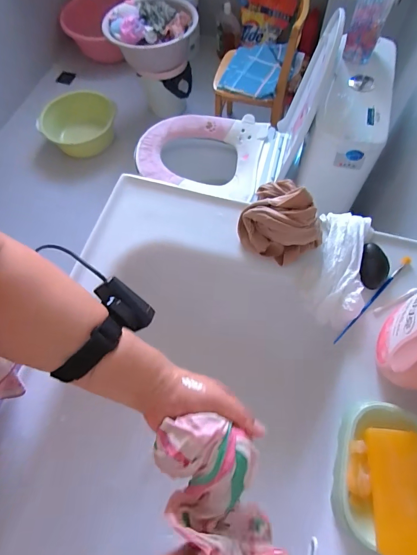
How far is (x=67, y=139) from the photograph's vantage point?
1.66 meters

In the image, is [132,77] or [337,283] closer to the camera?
[337,283]

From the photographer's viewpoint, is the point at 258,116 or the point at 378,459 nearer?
the point at 378,459

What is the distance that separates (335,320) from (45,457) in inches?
16.61

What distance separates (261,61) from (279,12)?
0.54 metres

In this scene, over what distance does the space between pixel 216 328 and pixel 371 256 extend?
237 mm

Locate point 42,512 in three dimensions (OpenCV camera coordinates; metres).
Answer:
(-0.202, 0.285, 0.450)

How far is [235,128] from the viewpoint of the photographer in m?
1.16

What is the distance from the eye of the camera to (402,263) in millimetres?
461

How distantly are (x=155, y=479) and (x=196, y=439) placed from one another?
205 mm

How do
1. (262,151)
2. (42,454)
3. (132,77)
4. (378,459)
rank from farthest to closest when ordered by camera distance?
(132,77)
(262,151)
(42,454)
(378,459)

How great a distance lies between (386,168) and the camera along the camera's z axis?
36.23 inches

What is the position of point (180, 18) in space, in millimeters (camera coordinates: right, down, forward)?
(-119, -1149, 1431)

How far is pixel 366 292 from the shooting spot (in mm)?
443

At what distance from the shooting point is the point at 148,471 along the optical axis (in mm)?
498

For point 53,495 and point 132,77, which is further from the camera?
point 132,77

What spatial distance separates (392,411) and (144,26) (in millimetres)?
1689

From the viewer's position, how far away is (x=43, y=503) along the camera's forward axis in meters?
0.46

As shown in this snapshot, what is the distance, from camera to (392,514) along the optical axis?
329 mm

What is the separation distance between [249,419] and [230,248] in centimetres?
22.8

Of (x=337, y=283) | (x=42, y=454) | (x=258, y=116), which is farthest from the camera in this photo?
(x=258, y=116)

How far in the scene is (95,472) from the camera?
48.7cm

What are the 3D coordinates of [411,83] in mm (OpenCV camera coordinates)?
(500, -481, 788)
